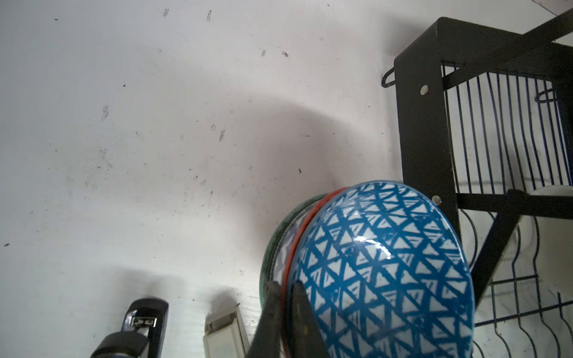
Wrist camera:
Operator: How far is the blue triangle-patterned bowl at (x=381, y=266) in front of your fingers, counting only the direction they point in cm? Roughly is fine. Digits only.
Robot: 3
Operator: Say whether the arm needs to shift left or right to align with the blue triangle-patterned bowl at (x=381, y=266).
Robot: right
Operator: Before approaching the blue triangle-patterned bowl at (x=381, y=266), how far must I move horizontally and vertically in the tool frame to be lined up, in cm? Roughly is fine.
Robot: 7 right and 3 down
